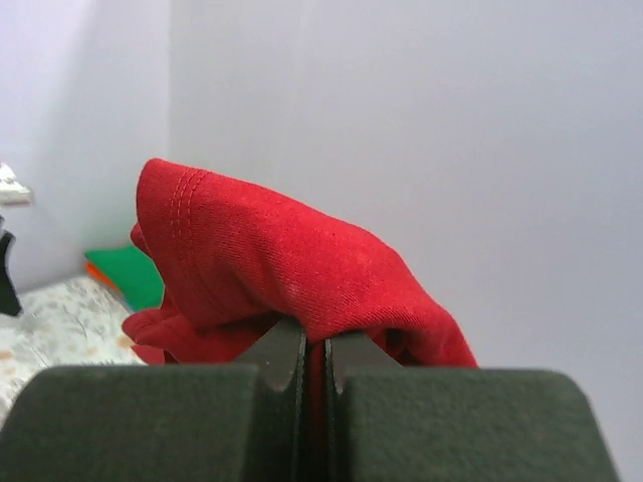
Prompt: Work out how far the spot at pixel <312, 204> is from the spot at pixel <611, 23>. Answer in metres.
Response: ~0.489 metres

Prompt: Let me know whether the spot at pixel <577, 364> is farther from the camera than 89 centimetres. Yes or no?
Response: no

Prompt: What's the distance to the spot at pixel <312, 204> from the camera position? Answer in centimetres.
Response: ~74.5 centimetres

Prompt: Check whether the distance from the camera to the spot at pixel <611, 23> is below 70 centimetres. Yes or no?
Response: yes

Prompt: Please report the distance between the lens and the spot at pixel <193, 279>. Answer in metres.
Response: ~0.126 metres

